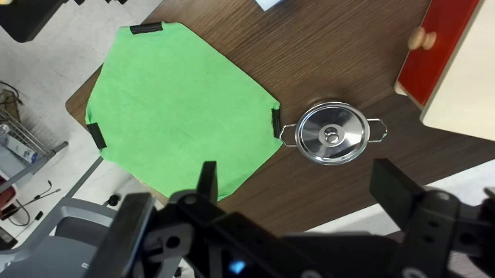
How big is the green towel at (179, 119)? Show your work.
True size ≈ 29.8 cm
Edge pixels: (104, 62), (251, 173)
Size in pixels = √((251 − 104)² + (173 − 62)²) = 184 px
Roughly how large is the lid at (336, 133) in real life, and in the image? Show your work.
True size ≈ 10.2 cm
Edge pixels: (296, 133), (369, 133)
Size in pixels = 369 − 296 = 73 px
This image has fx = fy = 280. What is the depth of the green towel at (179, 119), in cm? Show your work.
Distance from the camera = focal length × true size / size in pixels = 280 × 29.8 / 184 = 45.3 cm
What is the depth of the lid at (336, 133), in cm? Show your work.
Distance from the camera = focal length × true size / size in pixels = 280 × 10.2 / 73 = 39.1 cm
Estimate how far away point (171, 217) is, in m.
0.11
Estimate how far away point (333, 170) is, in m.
0.47
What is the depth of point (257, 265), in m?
0.08
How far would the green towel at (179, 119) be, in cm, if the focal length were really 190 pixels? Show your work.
Distance from the camera = focal length × true size / size in pixels = 190 × 29.8 / 184 = 30.8 cm
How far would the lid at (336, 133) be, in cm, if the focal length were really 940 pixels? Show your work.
Distance from the camera = focal length × true size / size in pixels = 940 × 10.2 / 73 = 131.3 cm
